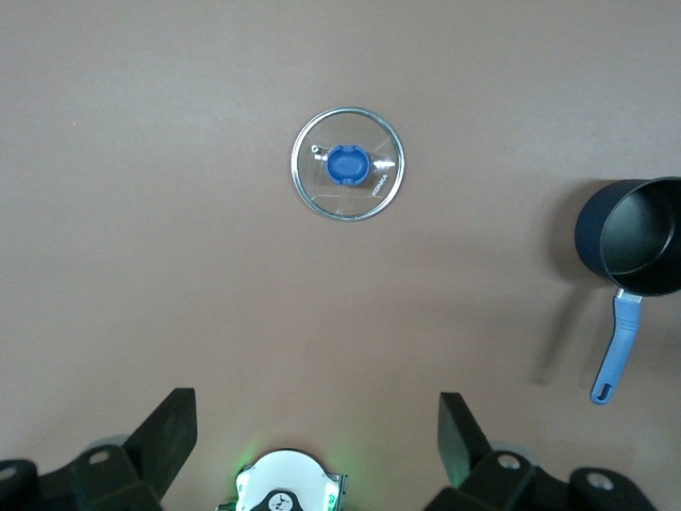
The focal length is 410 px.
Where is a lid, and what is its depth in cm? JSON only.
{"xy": [348, 154], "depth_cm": 57.7}
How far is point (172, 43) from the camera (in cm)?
60.6
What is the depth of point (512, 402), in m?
0.720
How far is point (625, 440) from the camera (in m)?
0.731
